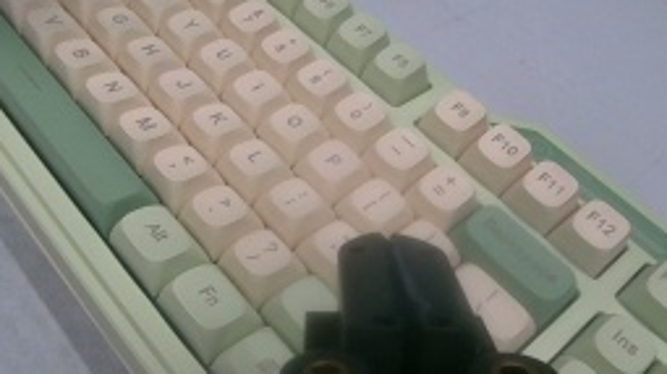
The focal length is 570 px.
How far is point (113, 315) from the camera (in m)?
0.14
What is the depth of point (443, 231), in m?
0.17
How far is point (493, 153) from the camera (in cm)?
17.7
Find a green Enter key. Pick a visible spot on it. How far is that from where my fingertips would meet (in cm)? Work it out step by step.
Where the fingertips would meet: at (383, 299), depth ≈ 11.2 cm
Green Enter key: at (513, 262), depth ≈ 15.7 cm
Ahead = object depth - fingertip depth = 15.7 - 11.2 = 4.5 cm
Right of the fingertips ≈ 4.0 cm
Down from the fingertips ≈ -0.8 cm
Distance = sqrt(ahead^2 + right^2 + down^2) = sqrt(4.5^2 + 4.0^2 + (-0.8)^2) = 6.1 cm
